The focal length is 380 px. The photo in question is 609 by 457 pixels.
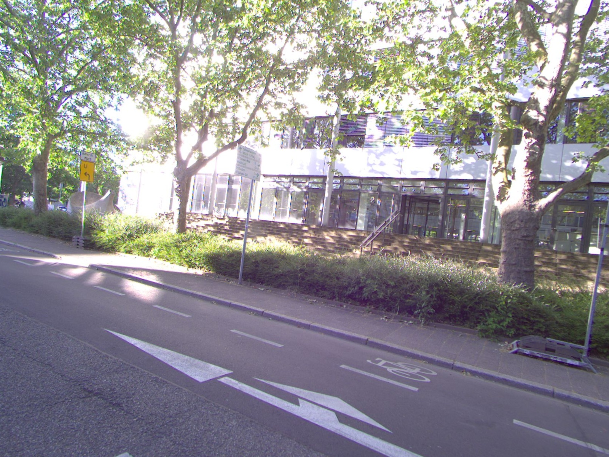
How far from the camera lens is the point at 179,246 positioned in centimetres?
1213

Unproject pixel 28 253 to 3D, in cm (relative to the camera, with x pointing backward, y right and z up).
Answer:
(-1210, -900, -79)

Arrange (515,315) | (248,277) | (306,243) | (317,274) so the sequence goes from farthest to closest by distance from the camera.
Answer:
1. (306,243)
2. (248,277)
3. (317,274)
4. (515,315)

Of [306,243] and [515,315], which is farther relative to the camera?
[306,243]

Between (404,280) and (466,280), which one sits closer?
(466,280)

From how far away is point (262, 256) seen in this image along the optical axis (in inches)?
415

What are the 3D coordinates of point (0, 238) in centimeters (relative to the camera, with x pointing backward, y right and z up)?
(-1467, -1201, -39)

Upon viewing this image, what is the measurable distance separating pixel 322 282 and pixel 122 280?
5.00 meters

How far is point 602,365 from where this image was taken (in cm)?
626

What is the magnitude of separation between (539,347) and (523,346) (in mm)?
325

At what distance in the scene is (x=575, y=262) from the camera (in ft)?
43.4

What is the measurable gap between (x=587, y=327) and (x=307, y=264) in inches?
236

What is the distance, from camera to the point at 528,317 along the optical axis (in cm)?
690

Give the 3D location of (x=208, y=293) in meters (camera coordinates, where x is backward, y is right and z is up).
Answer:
(-8.70, -2.23, -1.45)

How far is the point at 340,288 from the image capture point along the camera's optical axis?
8.93 metres

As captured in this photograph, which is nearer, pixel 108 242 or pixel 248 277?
pixel 248 277

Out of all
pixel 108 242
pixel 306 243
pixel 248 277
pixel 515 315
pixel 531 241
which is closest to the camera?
pixel 515 315

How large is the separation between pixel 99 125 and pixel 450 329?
66.8 feet

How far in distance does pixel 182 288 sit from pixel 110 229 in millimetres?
6412

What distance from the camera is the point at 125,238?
521 inches

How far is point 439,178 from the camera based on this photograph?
2041 cm

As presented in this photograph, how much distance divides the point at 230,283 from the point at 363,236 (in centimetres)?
883

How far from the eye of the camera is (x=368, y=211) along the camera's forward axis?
23.6 meters
